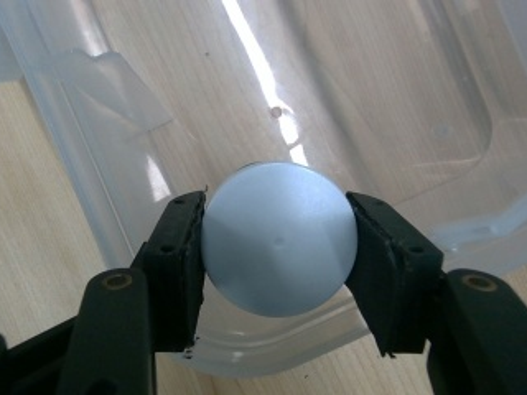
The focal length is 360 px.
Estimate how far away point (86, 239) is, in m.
0.195
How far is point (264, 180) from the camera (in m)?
0.085
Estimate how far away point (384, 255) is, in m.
0.074
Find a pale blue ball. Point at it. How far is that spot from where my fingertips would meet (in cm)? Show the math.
Where the fingertips would meet: at (271, 218), depth ≈ 11.2 cm
Pale blue ball: at (277, 239), depth ≈ 8.2 cm
Forward = object depth − fingertip depth = 8.2 − 11.2 = -3.0 cm
Right of the fingertips ≈ -0.1 cm
Down from the fingertips ≈ 0.3 cm
Distance = √(forward² + right² + down²) = √((-3.0)² + (-0.1)² + 0.3²) = 3.0 cm
